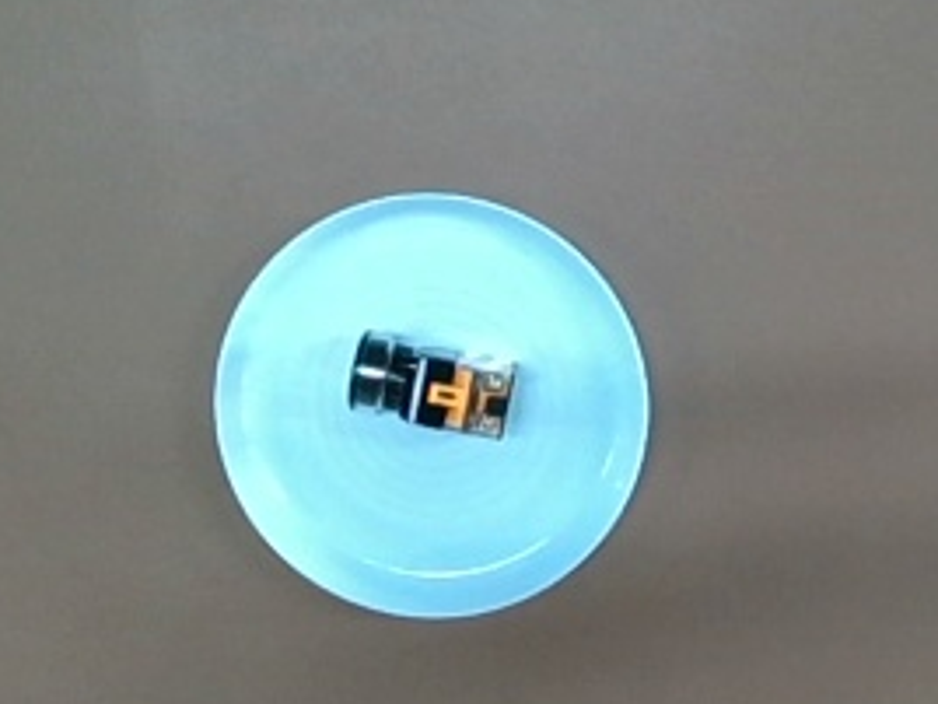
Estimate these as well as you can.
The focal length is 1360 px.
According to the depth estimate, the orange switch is 56 centimetres from the camera.
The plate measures 19 centimetres across.
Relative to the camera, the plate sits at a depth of 60 centimetres.
